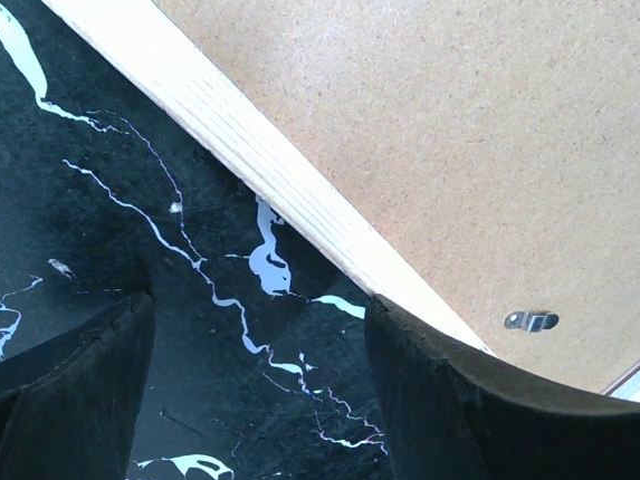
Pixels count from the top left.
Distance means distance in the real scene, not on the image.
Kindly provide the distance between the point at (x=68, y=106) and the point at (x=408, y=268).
0.112 m
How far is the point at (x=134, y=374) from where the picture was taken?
0.124 m
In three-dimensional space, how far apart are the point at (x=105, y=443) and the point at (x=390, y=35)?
0.120 m
